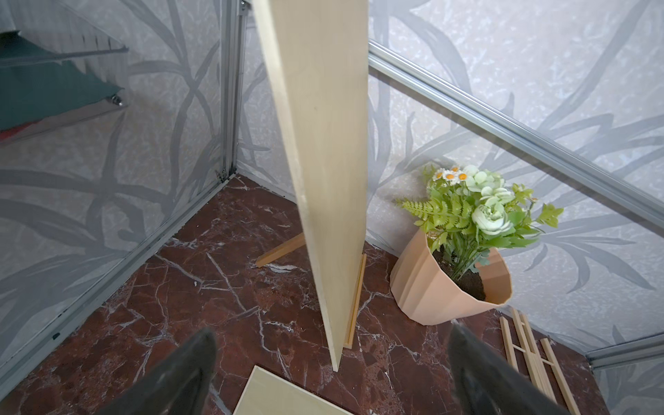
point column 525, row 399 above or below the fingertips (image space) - below
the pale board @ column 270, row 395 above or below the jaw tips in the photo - below
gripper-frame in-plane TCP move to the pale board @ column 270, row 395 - left by 9.4 centimetres, down by 32.8 centimetres
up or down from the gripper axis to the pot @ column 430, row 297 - down
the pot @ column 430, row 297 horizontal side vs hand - right
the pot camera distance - 45.9 centimetres
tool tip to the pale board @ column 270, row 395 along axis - 13.9 centimetres
